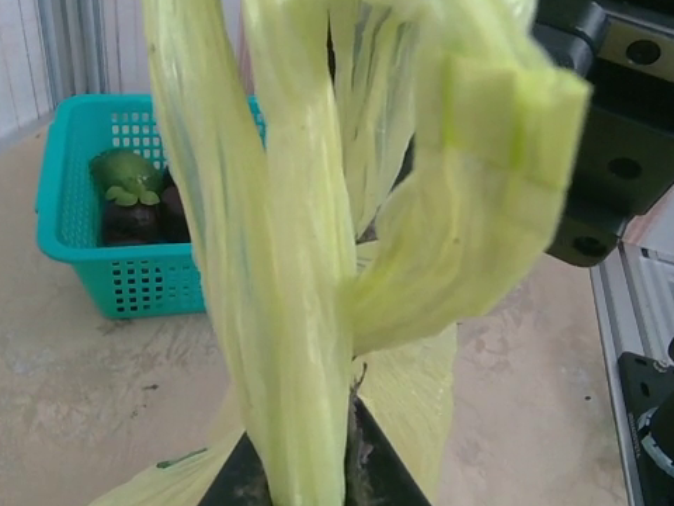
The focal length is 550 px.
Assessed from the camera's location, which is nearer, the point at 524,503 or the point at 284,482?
the point at 284,482

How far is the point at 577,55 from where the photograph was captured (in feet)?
0.315

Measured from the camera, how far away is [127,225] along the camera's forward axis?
49.6cm

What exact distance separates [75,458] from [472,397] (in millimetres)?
318

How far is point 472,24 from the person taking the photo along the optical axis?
0.201 ft

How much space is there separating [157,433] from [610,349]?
1.428ft

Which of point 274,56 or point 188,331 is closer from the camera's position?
point 274,56

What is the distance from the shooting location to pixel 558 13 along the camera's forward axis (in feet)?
0.323

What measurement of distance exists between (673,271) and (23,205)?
753 mm

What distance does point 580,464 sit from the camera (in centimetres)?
45.2

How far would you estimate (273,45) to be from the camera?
0.075m

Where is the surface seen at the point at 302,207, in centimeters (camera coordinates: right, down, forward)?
(-0.5, -0.6, 7.6)

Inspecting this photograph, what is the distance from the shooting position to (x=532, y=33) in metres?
0.097

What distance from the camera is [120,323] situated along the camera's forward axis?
468 mm

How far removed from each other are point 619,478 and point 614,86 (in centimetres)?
42.7

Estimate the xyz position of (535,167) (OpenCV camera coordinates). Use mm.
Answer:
(22, -9, 62)

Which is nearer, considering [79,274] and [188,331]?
[79,274]

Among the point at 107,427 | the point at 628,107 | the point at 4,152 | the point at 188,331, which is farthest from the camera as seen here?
the point at 4,152

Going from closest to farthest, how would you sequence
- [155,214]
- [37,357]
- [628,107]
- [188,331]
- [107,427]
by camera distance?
[628,107] < [107,427] < [37,357] < [188,331] < [155,214]

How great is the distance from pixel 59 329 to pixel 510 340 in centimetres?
41.3

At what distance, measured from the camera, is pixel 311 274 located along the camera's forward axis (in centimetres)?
7.7

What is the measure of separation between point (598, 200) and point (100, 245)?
0.472 metres

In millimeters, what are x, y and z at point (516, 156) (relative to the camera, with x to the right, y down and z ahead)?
(20, -11, 62)
